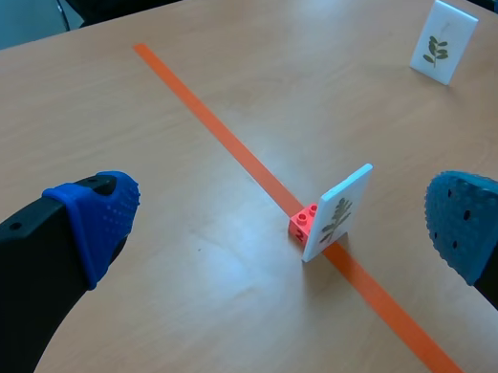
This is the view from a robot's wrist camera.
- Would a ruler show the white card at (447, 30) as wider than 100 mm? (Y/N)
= N
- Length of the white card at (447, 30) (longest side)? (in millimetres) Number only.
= 91
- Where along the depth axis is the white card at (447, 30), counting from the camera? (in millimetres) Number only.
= 473
